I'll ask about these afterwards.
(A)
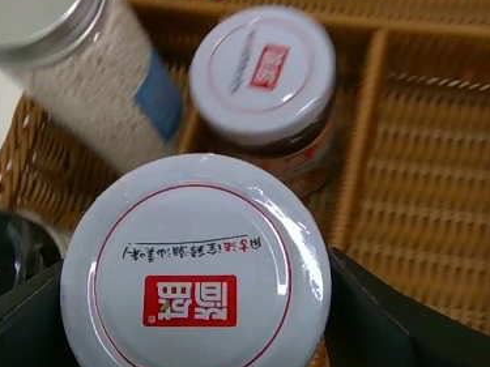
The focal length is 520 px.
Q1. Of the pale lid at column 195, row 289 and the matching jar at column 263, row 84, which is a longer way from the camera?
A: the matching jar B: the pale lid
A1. A

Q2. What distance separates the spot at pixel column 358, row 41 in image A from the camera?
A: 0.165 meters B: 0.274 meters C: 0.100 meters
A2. B

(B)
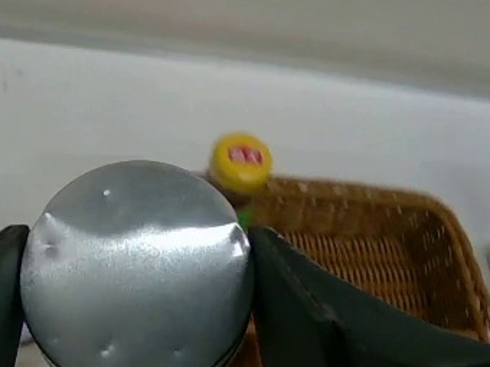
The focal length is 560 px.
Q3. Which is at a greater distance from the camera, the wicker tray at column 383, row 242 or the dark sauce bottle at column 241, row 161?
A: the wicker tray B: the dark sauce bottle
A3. A

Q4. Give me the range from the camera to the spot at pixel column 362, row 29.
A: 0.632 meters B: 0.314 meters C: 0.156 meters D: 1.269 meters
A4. A

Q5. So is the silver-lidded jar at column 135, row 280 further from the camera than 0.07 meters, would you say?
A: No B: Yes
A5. B

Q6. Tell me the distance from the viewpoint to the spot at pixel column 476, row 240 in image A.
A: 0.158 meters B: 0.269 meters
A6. B

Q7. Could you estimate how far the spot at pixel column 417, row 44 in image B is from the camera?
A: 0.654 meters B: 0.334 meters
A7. A

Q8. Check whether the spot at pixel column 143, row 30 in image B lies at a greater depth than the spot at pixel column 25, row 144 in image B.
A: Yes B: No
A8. A

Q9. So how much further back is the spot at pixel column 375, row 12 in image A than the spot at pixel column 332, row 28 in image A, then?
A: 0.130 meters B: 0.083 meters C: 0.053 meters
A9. C

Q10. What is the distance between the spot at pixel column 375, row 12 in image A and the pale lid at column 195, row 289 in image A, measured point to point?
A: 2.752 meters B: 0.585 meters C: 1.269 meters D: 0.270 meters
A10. D

